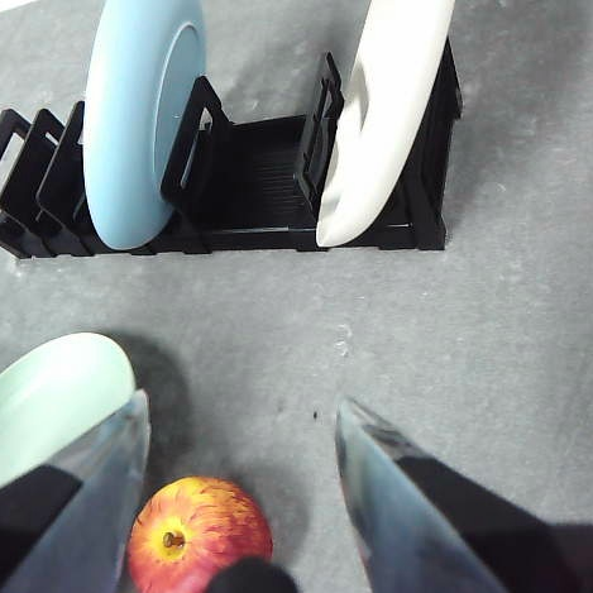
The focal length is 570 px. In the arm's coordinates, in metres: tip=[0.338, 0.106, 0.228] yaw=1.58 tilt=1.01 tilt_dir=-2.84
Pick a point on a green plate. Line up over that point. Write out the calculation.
Green plate: at (65, 386)
Where the gripper would land: (407, 559)
Gap right in the image ≈ -0.246 m
Gap up in the image ≈ 0.138 m
Image right, in the arm's axes = (cos(yaw), sin(yaw)) = (cos(1.58), sin(1.58)) = (-0.009, 1.000)
Image up, in the arm's axes = (-sin(yaw), cos(yaw)) = (-1.000, -0.009)
Move = gap right * image right + gap up * image up = -0.246 * (-0.009, 1.000) + 0.138 * (-1.000, -0.009) = (-0.136, -0.247) m
Target = tip + move = (0.338, 0.106) + (-0.136, -0.247) = (0.202, -0.141) m
Length of the move = sqrt((-0.136)^2 + (-0.247)^2) = 0.282 m
Lined up to begin with (within 0.02 m)? 0.282 >= 0.02, so no
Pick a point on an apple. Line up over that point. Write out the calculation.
Apple: at (200, 525)
Where the gripper would land: (407, 559)
Gap right in the image ≈ -0.090 m
Gap up in the image ≈ 0.011 m
Image right, in the arm's axes = (cos(yaw), sin(yaw)) = (cos(1.58), sin(1.58)) = (-0.009, 1.000)
Image up, in the arm's axes = (-sin(yaw), cos(yaw)) = (-1.000, -0.009)
Move = gap right * image right + gap up * image up = -0.090 * (-0.009, 1.000) + 0.011 * (-1.000, -0.009) = (-0.010, -0.090) m
Target = tip + move = (0.338, 0.106) + (-0.010, -0.090) = (0.328, 0.016) m
Length of the move = sqrt((-0.010)^2 + (-0.090)^2) = 0.091 m
Lined up to begin with (within 0.02 m)? 0.091 >= 0.02, so no
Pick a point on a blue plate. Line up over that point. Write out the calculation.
Blue plate: at (147, 66)
Where the gripper would land: (407, 559)
Gap right in the image ≈ -0.078 m
Gap up in the image ≈ 0.231 m
Image right, in the arm's axes = (cos(yaw), sin(yaw)) = (cos(1.58), sin(1.58)) = (-0.009, 1.000)
Image up, in the arm's axes = (-sin(yaw), cos(yaw)) = (-1.000, -0.009)
Move = gap right * image right + gap up * image up = -0.078 * (-0.009, 1.000) + 0.231 * (-1.000, -0.009) = (-0.230, -0.080) m
Target = tip + move = (0.338, 0.106) + (-0.230, -0.080) = (0.108, 0.026) m
Length of the move = sqrt((-0.230)^2 + (-0.080)^2) = 0.244 m
Lined up to begin with (within 0.02 m)? 0.244 >= 0.02, so no
